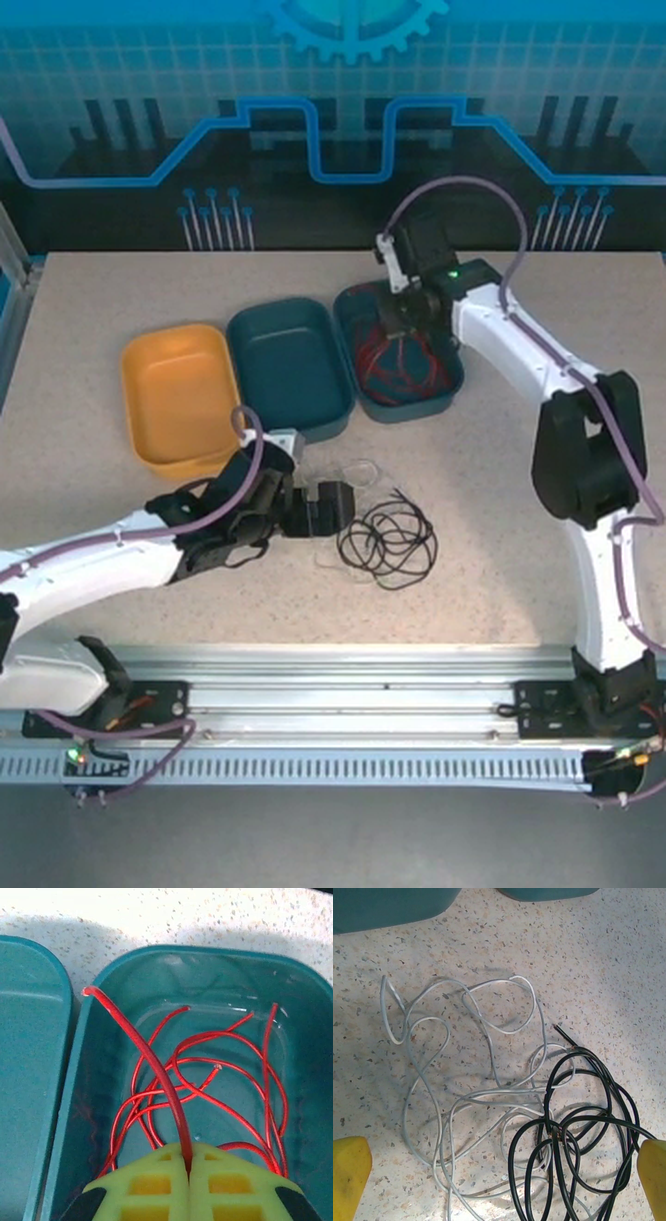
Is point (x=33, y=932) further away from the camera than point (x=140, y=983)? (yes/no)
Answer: yes
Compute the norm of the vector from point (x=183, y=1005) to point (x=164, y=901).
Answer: 113 mm
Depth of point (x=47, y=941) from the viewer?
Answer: 263 mm
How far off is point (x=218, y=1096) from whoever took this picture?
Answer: 214 mm
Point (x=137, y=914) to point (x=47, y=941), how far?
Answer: 89 mm
